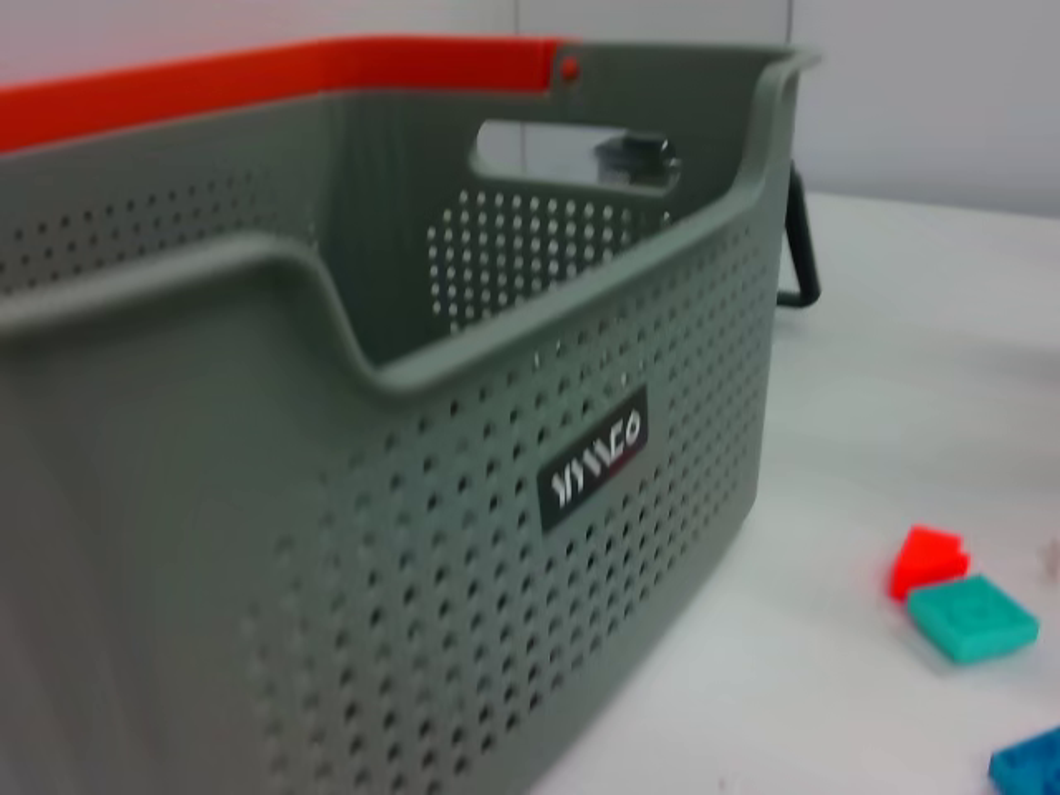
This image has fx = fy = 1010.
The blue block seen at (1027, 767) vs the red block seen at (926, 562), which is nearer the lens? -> blue block
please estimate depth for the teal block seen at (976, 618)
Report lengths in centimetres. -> 35.9
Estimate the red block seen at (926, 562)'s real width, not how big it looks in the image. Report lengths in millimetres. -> 24
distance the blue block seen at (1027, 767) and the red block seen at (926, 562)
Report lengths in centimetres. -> 10.0
